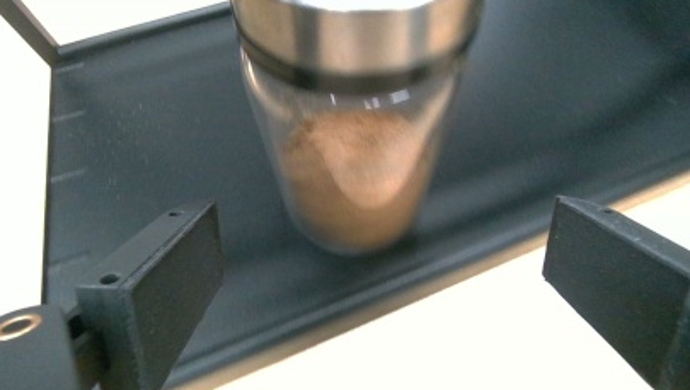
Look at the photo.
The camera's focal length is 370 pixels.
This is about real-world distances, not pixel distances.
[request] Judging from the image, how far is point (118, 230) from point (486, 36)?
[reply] 21.3cm.
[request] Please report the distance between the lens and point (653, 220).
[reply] 15.9cm.
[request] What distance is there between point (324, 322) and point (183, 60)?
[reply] 16.9cm.
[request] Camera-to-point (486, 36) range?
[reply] 20.8cm.
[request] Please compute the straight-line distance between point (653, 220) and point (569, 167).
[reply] 4.0cm.
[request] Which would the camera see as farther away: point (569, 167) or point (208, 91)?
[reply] Point (208, 91).
